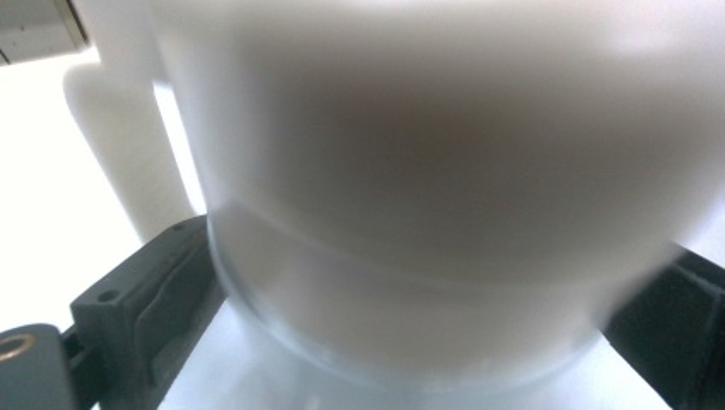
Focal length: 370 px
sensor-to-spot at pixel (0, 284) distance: 12.9 cm
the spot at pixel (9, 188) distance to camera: 16.0 cm
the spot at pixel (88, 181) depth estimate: 16.7 cm
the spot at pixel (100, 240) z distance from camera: 14.5 cm
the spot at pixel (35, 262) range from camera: 13.6 cm
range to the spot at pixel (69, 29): 107.4 cm
